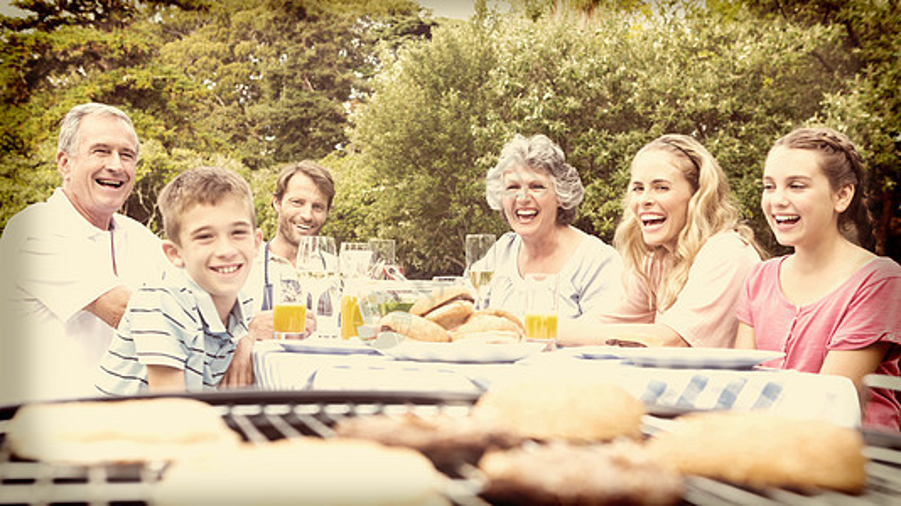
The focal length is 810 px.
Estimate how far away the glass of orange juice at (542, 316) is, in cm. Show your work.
Edges: (548, 274), (544, 347)
True size ≈ 22.3 cm
Apparent size = √((548 - 544)² + (347 - 274)²) = 73 px
Distance from the camera = focal length · true size / apparent size = 810 · 22.3 / 73 = 247.4 cm
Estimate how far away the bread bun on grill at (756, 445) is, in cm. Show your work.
Edges: (646, 441), (865, 456)
True size ≈ 21.9 cm
Apparent size = √((865 - 646)² + (456 - 441)²) = 220 px
Distance from the camera = focal length · true size / apparent size = 810 · 21.9 / 220 = 80.6 cm
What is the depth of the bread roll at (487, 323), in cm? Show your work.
Edges: (451, 332), (524, 332)
True size ≈ 20.8 cm
Apparent size = 524 - 451 = 73 px
Distance from the camera = focal length · true size / apparent size = 810 · 20.8 / 73 = 230.8 cm
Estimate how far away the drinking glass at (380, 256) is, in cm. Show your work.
Edges: (381, 239), (381, 279)
True size ≈ 17.2 cm
Apparent size = 279 - 239 = 40 px
Distance from the camera = focal length · true size / apparent size = 810 · 17.2 / 40 = 348.3 cm
